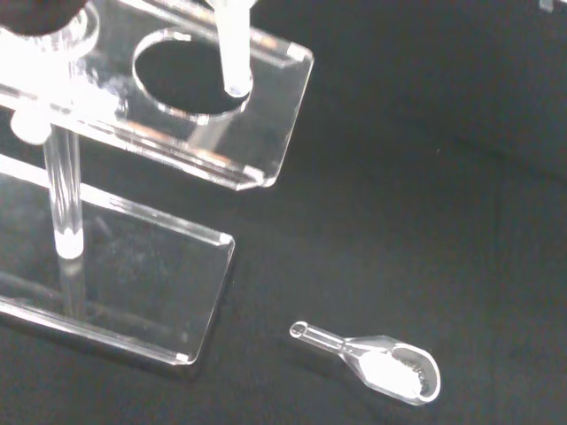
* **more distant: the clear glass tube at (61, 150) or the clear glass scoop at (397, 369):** clear glass scoop
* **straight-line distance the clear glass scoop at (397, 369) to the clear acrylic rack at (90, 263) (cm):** 22
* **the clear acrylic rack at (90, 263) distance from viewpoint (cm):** 35
